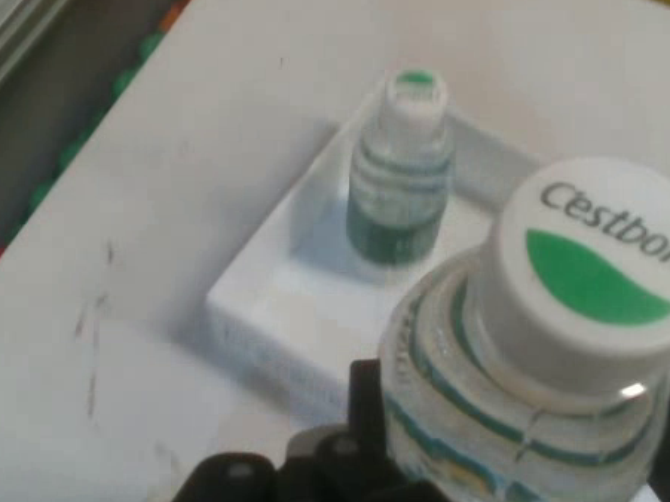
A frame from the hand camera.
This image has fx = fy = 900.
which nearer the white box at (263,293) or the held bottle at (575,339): The held bottle.
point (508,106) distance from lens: 68.5 cm.
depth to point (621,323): 11.8 cm.
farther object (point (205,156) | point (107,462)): Point (205,156).
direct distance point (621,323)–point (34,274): 54.8 cm.
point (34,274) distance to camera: 61.0 cm.
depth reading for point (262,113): 67.5 cm.
